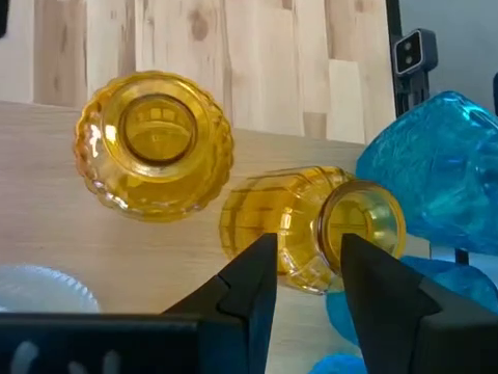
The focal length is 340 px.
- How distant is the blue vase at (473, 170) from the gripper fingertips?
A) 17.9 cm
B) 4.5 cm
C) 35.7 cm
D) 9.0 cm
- D) 9.0 cm
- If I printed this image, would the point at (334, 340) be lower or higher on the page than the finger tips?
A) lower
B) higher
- A) lower
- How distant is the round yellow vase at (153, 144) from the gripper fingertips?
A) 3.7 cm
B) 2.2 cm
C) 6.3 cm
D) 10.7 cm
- C) 6.3 cm
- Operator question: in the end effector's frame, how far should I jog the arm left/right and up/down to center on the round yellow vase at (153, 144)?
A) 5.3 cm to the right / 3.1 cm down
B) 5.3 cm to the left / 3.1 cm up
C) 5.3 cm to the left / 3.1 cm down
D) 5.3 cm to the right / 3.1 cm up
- B) 5.3 cm to the left / 3.1 cm up
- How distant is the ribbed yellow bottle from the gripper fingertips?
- 0.7 cm.
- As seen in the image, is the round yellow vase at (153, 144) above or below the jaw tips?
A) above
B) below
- A) above
